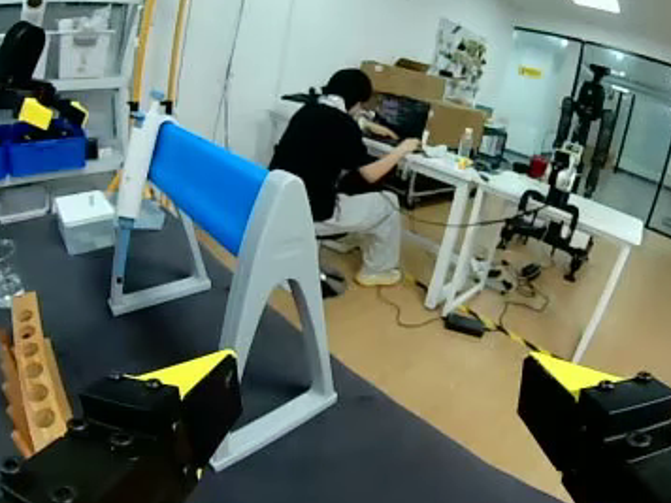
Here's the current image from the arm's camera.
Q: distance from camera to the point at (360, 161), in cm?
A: 177.4
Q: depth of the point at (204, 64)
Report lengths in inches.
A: 92.2
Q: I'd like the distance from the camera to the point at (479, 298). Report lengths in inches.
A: 86.3
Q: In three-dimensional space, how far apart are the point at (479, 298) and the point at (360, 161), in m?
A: 1.081
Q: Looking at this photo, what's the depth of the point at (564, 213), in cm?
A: 137.4
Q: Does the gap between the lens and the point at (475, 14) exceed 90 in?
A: Yes
